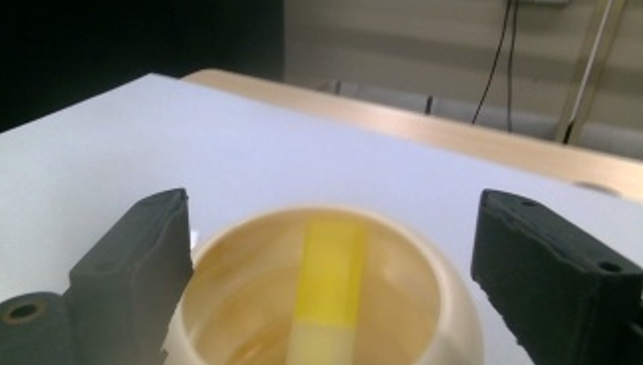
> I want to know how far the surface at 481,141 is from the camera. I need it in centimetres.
45.1 cm.
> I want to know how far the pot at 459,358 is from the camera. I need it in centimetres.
11.4 cm.
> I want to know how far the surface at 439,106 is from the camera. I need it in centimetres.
161.6 cm.
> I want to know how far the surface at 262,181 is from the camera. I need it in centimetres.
36.1 cm.
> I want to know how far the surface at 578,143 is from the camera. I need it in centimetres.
140.0 cm.
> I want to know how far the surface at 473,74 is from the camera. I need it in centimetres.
145.0 cm.
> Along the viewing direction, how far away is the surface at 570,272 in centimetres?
7.0 cm.
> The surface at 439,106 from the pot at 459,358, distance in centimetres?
158.6 cm.
